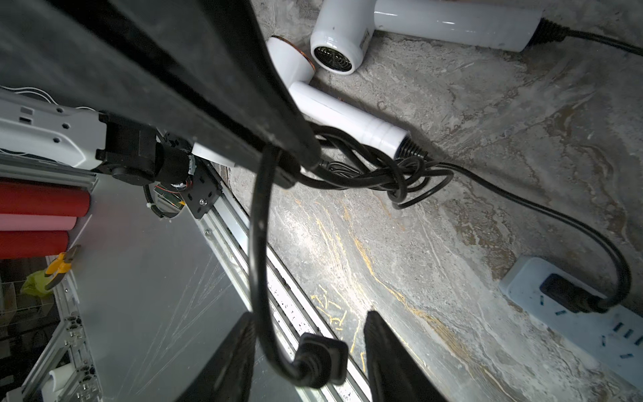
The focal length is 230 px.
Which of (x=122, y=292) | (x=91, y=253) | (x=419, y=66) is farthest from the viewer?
(x=91, y=253)

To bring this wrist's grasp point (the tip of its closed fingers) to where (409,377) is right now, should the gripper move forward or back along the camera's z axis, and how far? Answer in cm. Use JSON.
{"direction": "back", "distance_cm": 3.2}

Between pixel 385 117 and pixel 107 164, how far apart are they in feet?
1.232

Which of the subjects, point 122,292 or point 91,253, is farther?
point 91,253

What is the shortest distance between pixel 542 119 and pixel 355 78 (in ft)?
0.707

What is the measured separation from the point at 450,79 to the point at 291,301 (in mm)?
339

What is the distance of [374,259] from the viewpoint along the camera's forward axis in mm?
283

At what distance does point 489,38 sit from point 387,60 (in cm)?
11.2

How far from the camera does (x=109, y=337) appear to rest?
0.467 metres

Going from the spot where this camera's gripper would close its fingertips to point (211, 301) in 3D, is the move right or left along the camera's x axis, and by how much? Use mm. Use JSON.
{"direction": "left", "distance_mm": 166}

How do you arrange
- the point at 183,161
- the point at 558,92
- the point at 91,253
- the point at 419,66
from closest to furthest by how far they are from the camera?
the point at 558,92 → the point at 419,66 → the point at 183,161 → the point at 91,253

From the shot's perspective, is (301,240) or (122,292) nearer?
(301,240)

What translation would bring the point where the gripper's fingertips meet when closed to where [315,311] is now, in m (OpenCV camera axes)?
(0.005, 0.094, 0.209)

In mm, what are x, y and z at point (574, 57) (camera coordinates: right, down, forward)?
(271, -133, 231)

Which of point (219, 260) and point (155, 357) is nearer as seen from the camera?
point (219, 260)

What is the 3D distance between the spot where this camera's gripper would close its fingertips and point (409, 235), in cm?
21.1

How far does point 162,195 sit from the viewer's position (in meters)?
0.429

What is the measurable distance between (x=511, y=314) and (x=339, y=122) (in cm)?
26.9

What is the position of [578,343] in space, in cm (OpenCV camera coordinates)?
(22.0, 11.3, 18.6)

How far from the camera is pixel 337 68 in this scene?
319 mm

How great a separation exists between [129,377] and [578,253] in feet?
2.260

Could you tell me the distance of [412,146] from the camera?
26.5cm

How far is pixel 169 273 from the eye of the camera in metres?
0.419

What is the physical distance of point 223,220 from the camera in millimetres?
396

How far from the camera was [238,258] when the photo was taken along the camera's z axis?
36.6 cm

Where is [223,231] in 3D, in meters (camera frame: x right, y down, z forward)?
(-0.150, 0.056, 0.385)

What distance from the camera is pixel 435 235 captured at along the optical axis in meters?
0.260
